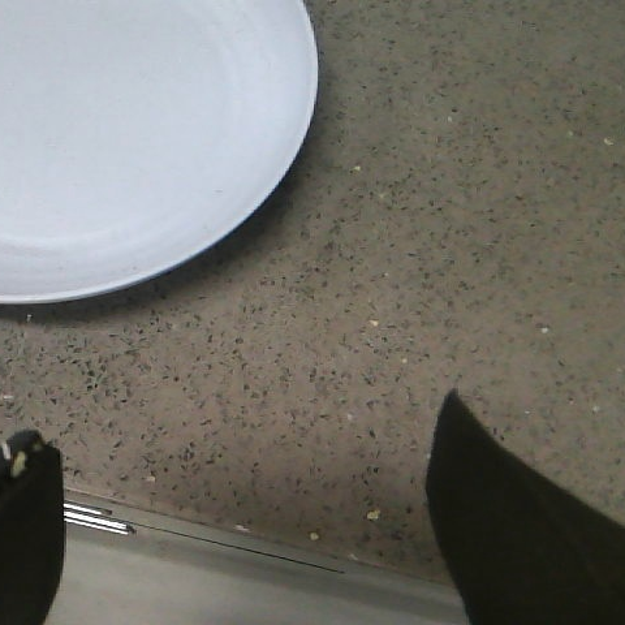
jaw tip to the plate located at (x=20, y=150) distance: 21 centimetres
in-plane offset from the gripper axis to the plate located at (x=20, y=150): left 9 centimetres, up 3 centimetres
